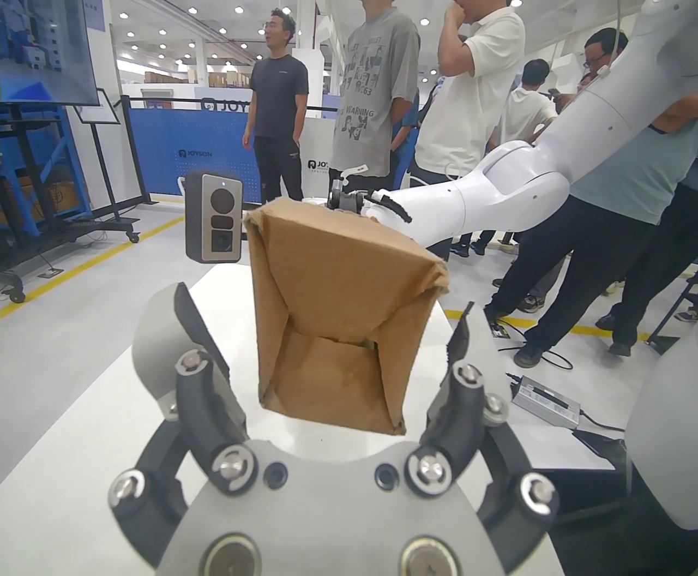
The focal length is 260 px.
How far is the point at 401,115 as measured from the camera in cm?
119.4

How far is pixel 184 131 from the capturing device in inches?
105.42

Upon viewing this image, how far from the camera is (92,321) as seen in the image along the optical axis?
129.7cm

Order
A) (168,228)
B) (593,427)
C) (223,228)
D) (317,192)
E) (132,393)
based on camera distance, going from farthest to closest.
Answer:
(317,192)
(168,228)
(593,427)
(132,393)
(223,228)

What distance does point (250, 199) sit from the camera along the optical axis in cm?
301.7

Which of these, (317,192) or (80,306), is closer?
(80,306)

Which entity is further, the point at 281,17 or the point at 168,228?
the point at 168,228

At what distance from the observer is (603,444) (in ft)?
2.00

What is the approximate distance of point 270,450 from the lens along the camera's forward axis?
0.06 metres

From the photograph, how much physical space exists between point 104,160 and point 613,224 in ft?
12.63

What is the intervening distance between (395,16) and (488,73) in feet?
1.59

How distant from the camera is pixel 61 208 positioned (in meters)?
2.13

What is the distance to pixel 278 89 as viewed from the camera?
5.560ft

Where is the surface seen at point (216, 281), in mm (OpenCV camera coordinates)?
(-282, -28, 624)

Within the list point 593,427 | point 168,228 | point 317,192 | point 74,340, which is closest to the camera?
point 593,427

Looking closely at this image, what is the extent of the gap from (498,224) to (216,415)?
44.0 centimetres

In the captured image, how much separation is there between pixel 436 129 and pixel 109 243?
8.348ft

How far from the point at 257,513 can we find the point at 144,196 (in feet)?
12.93

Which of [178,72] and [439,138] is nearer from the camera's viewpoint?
[439,138]

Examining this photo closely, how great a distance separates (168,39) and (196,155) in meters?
2.85

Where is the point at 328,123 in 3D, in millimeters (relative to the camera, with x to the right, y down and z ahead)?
(-54, -1645, 2494)

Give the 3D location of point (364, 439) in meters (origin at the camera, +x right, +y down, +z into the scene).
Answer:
(0.041, 0.193, 0.338)

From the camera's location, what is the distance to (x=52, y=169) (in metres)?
2.01
